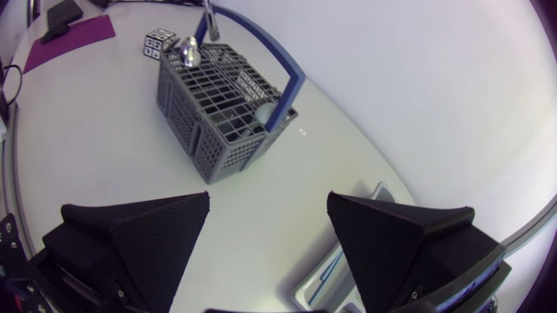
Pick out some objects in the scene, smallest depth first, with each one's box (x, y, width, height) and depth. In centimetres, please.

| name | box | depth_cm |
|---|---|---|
| white plastic tray | [293, 182, 103, 131] | 27.8 |
| black and white cube | [144, 28, 34, 32] | 37.4 |

